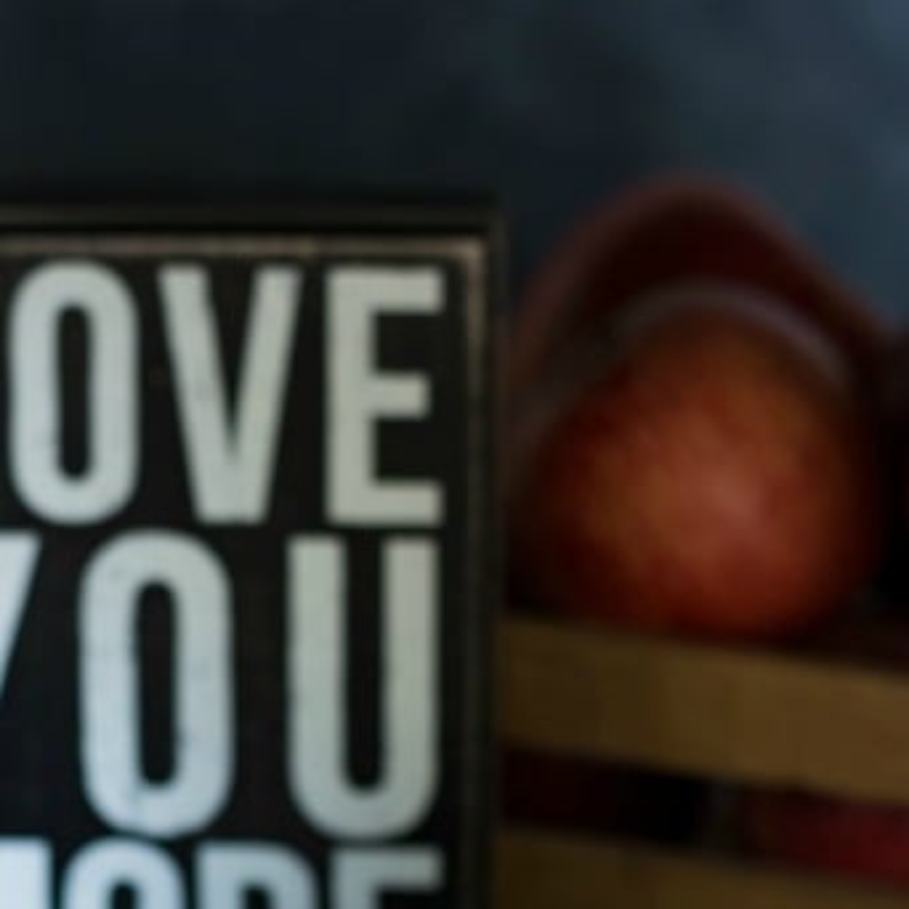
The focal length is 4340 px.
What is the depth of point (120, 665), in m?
0.83
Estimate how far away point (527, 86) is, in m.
1.01
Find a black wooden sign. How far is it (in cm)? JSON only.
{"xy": [160, 596], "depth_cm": 82.9}
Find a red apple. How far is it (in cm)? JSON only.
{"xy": [697, 471], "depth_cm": 84.4}
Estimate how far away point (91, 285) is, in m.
0.82
